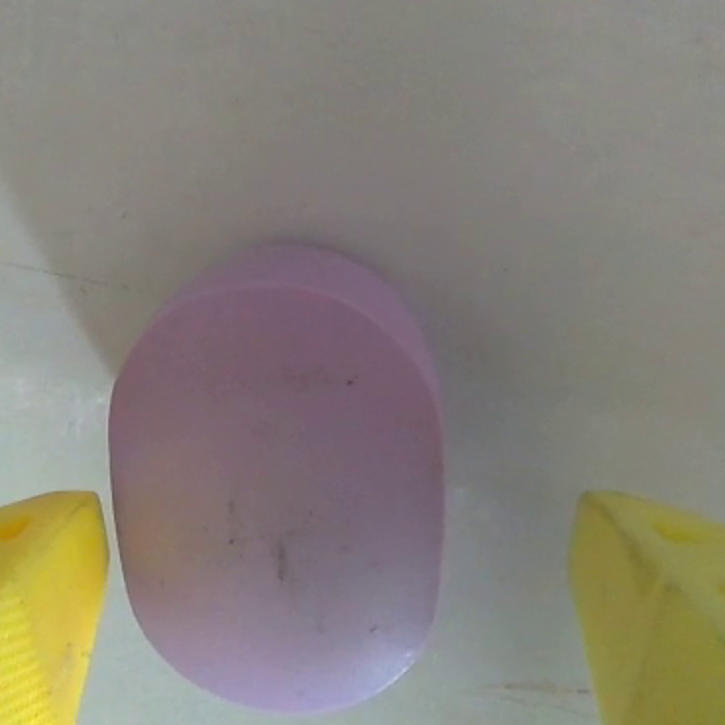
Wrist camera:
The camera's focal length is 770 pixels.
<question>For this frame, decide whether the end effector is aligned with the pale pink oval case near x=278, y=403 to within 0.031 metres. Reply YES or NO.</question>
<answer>YES</answer>
